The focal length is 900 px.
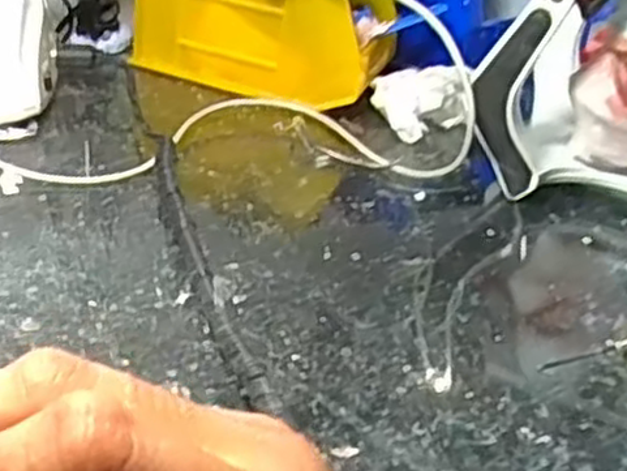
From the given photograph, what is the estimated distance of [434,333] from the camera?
42.9 centimetres

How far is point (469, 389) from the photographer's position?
39.7 cm

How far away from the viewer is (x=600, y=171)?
55.3 cm

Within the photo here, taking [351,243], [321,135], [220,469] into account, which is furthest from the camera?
[321,135]

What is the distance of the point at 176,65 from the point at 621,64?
290 mm

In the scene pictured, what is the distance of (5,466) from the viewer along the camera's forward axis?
0.442ft

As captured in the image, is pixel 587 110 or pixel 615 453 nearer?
pixel 615 453

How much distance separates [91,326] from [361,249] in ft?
0.512

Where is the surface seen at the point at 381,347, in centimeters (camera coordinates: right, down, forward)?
(3.0, 5.1, 41.4)

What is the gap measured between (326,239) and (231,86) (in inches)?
7.49

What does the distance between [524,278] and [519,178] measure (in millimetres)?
79

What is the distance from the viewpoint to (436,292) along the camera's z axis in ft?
1.510

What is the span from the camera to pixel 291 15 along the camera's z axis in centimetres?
58.7

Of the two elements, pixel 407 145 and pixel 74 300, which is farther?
pixel 407 145

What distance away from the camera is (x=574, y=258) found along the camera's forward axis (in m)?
0.554

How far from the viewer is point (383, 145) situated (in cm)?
61.4

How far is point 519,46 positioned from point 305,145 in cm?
15.0

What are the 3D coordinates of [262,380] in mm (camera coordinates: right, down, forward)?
(-19, 55, 338)

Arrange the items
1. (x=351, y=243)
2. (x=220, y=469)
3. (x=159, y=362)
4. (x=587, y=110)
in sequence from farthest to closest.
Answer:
(x=587, y=110) > (x=351, y=243) > (x=159, y=362) > (x=220, y=469)

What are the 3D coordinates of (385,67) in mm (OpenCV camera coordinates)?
(52, -123, 669)

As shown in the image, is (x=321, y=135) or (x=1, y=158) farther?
(x=321, y=135)

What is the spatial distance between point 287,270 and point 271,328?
0.164ft

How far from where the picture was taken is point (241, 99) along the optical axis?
1.975ft
